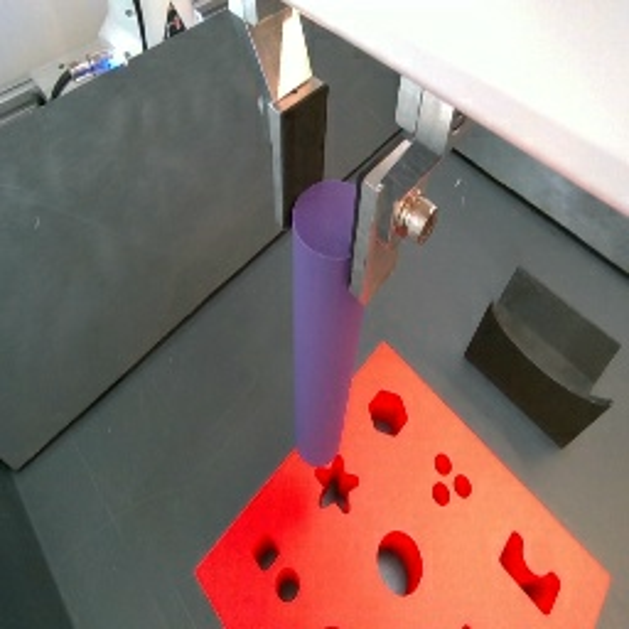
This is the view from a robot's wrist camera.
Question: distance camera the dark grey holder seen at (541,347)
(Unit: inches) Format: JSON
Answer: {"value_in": 17.1}

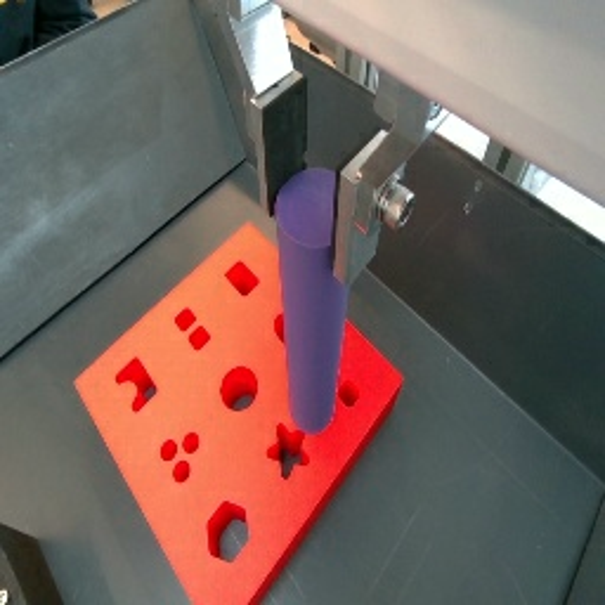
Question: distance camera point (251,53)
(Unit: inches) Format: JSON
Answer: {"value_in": 4.8}

